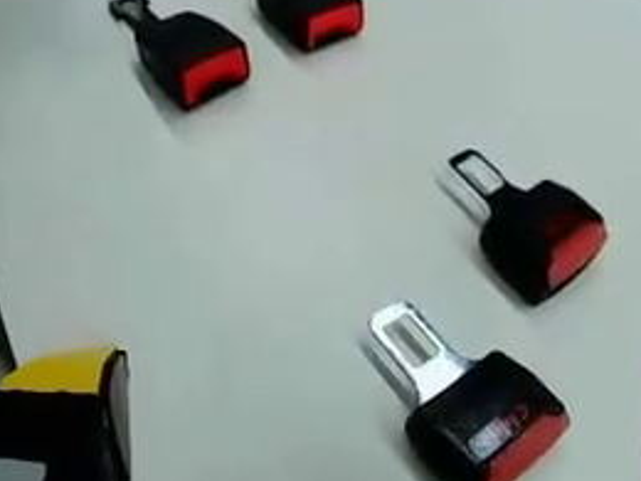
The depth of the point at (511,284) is 0.241 meters.
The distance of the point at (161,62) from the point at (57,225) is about 0.113 meters.
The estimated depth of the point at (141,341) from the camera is 0.220 meters.
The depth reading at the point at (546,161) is 0.289 meters.
